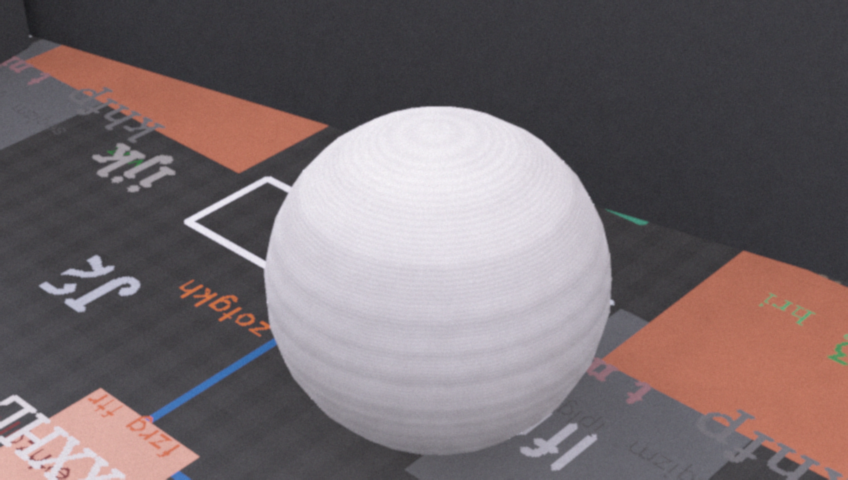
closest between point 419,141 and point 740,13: point 419,141
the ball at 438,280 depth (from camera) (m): 0.264
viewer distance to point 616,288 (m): 0.351
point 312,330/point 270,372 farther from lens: point 270,372
